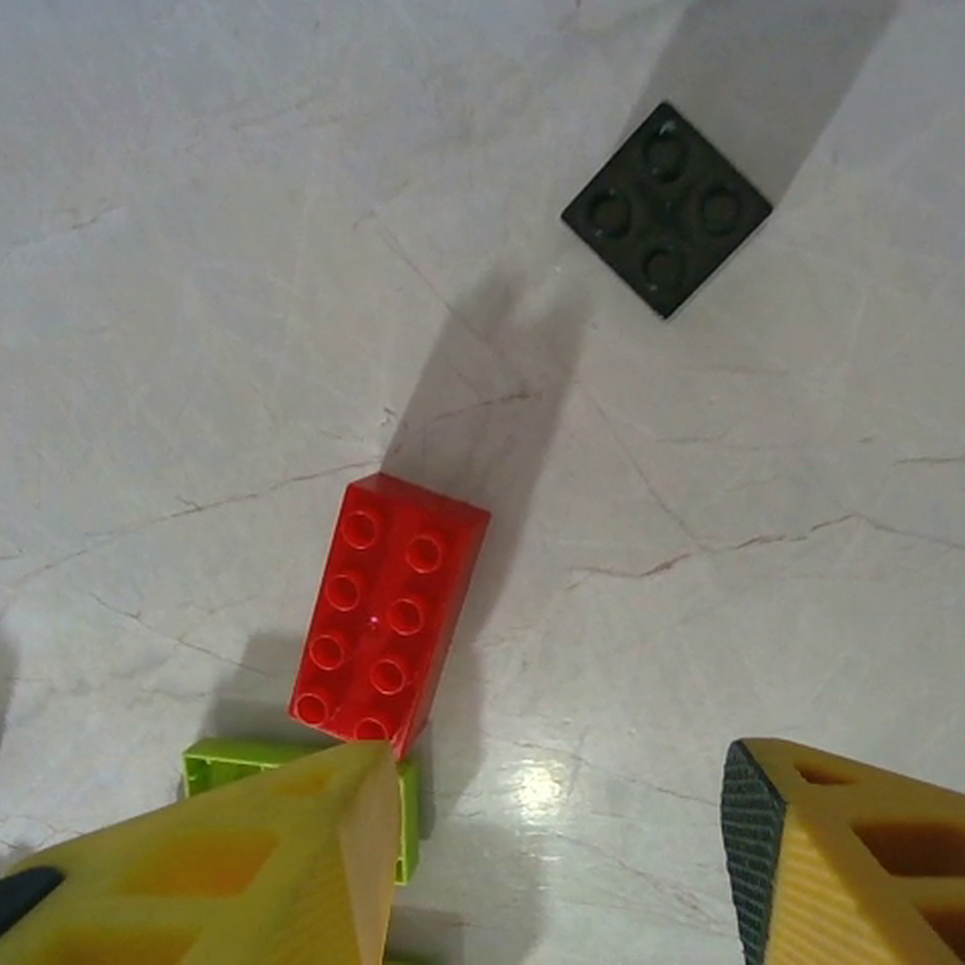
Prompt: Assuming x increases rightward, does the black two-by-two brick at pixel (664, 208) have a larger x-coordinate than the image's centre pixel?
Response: yes

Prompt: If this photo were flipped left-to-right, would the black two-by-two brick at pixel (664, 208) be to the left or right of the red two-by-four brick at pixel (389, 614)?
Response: left

